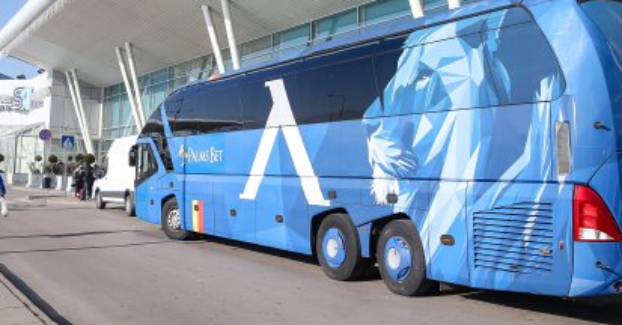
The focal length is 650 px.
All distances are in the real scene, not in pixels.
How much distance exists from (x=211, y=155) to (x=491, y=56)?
23.0 feet

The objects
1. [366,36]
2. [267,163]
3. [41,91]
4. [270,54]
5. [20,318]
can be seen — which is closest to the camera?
[20,318]

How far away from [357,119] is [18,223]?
40.1 feet

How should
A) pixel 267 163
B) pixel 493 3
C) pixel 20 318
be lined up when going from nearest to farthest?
pixel 20 318 < pixel 493 3 < pixel 267 163

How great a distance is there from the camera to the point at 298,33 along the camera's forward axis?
2739cm

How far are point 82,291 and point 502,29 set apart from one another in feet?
20.6

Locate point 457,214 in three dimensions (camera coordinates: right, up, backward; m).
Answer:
(1.73, -0.62, -7.81)

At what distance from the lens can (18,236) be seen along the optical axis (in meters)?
14.6

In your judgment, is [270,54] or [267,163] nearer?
[267,163]

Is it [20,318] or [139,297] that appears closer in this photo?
[20,318]

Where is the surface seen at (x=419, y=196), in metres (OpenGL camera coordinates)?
(1.38, -0.43, -8.35)

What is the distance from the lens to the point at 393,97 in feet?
29.1

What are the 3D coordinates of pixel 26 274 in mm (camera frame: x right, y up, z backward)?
(-4373, -1724, -9814)

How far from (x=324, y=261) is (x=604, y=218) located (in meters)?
4.49

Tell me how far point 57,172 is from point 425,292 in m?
40.4

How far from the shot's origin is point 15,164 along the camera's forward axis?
4893 cm

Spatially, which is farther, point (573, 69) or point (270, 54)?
point (270, 54)

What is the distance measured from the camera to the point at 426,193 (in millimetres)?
8248

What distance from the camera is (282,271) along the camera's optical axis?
34.9 feet

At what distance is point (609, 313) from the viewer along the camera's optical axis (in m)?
7.87

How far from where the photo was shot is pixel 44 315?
6.73 m

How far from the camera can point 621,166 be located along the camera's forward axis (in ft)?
21.8

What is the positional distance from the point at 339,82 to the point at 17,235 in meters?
9.32
